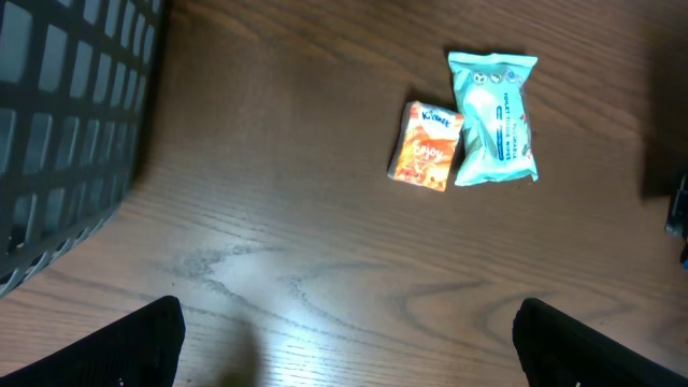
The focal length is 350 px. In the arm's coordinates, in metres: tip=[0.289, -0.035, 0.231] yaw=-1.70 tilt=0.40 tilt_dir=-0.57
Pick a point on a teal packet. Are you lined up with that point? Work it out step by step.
Teal packet: at (490, 75)
Spot straight below the gripper: (300, 204)
Offset right in the image ≈ 0.167 m
Offset up in the image ≈ 0.120 m
Image right, in the arm's axes = (cos(yaw), sin(yaw)) = (cos(-1.70), sin(-1.70)) = (-0.129, -0.992)
Image up, in the arm's axes = (-sin(yaw), cos(yaw)) = (0.992, -0.129)
Move = offset right × image right + offset up × image up = 0.167 × (-0.129, -0.992) + 0.120 × (0.992, -0.129) = (0.097, -0.181) m
New position = tip + move = (0.289, -0.035) + (0.097, -0.181) = (0.386, -0.216) m
Distance to move = √(0.097² + (-0.181)²) = 0.205 m
Lined up (within 0.02 m)? 0.205 ≥ 0.02, so no
